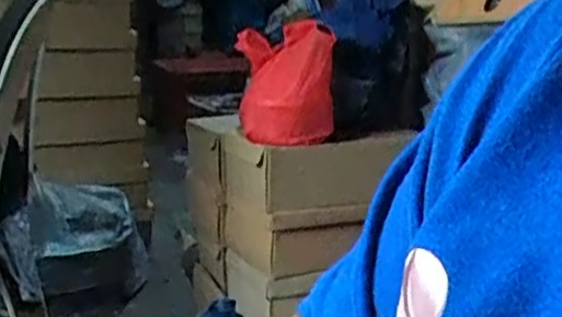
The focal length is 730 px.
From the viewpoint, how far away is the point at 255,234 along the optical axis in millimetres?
1143

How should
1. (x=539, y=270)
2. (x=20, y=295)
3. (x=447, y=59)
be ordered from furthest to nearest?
(x=447, y=59) > (x=20, y=295) > (x=539, y=270)

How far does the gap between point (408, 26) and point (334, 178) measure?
30.3 cm

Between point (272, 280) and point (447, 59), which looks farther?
point (447, 59)

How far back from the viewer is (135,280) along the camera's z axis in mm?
1750

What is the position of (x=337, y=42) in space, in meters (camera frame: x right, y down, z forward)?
(0.088, -0.179, 1.126)

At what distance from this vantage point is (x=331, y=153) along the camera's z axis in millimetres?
1155

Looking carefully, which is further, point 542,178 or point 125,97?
point 125,97

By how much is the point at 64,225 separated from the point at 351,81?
777 mm

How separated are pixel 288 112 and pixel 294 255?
0.224m

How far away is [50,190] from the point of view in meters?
1.655

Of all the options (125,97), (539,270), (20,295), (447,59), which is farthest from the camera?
(125,97)

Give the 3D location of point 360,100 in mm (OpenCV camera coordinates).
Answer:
(131, -95, 1191)

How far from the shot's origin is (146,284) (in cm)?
176.6

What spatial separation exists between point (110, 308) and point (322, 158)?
0.759 metres

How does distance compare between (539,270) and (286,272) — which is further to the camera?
(286,272)

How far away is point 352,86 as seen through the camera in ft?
3.833

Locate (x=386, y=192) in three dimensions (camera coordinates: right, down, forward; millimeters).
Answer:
(46, 15, 318)

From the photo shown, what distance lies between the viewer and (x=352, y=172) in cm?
120.3

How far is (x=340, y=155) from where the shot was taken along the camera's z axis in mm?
1175

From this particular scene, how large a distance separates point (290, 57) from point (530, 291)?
0.943m

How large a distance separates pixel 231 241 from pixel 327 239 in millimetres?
169

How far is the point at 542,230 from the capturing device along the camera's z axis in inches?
8.02
